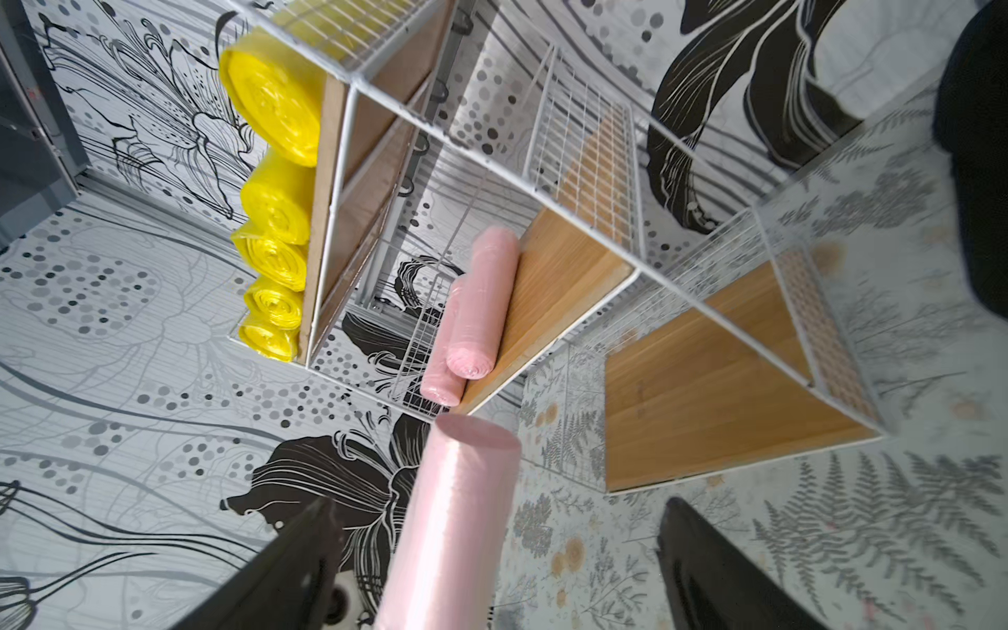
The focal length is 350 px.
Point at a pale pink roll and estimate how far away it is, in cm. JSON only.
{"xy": [484, 300], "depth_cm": 33.3}
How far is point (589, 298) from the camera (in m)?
0.216
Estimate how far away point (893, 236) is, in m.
0.305
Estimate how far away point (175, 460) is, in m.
0.549
